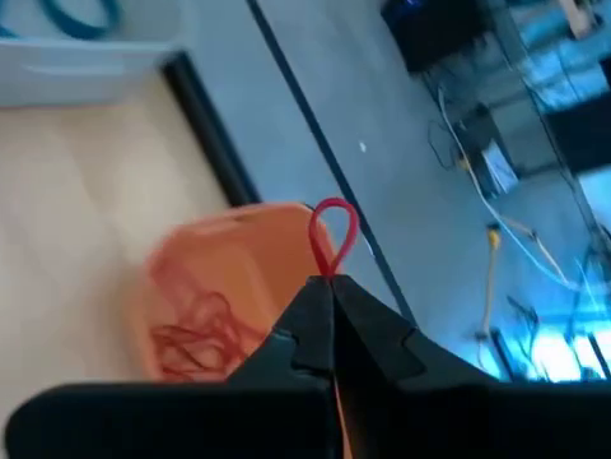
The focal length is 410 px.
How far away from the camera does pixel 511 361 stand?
8.513ft

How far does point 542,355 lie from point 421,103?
6.201 ft

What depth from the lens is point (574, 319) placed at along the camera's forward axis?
3435 millimetres

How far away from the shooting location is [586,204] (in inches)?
156.41

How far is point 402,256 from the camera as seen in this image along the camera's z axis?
206.1 centimetres

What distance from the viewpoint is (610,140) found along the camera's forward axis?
2616 mm

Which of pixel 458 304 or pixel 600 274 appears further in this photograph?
pixel 600 274

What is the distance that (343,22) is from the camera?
7.203ft

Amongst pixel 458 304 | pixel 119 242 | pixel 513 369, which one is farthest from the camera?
pixel 513 369

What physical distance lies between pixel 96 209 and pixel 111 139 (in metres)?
0.055

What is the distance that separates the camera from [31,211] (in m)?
0.246

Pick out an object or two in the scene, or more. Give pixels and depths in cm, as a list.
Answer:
- orange basket (211,300): 31.6 cm

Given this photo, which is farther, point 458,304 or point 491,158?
point 491,158

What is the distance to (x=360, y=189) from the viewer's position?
1.952 meters

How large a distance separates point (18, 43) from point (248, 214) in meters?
0.157

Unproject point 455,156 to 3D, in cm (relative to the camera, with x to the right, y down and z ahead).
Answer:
(96.7, -47.7, 274.3)

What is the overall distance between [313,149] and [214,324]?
59.99 inches

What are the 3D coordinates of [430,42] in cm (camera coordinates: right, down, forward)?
(73.8, -110.4, 248.0)
